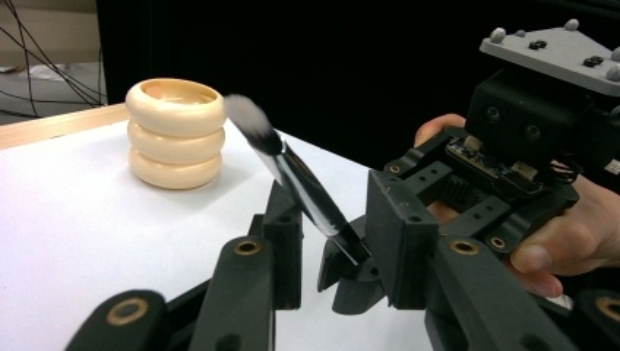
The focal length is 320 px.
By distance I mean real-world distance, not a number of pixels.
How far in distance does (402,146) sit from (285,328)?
0.717m

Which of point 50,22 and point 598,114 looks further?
point 50,22

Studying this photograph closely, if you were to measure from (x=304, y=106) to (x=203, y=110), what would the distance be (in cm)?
67.8

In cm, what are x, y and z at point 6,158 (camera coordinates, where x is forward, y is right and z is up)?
(32.7, -31.5, 1.8)

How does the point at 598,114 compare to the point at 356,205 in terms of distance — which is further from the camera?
the point at 356,205

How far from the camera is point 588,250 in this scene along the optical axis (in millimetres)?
156

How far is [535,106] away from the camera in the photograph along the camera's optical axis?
0.476 feet

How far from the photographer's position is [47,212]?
0.280 meters

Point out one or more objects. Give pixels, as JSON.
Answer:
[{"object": "makeup brush", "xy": [293, 176]}]

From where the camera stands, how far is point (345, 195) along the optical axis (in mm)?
435

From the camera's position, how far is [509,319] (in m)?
0.053

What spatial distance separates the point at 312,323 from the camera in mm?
252

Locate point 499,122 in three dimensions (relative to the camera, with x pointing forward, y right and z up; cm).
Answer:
(15.8, 9.5, 2.7)

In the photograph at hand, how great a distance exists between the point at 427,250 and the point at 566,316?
2.8cm

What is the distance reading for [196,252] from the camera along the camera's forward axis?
0.285 metres

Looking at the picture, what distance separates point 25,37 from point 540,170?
177.0 cm

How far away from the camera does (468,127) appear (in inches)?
6.75

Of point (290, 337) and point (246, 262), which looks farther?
point (290, 337)
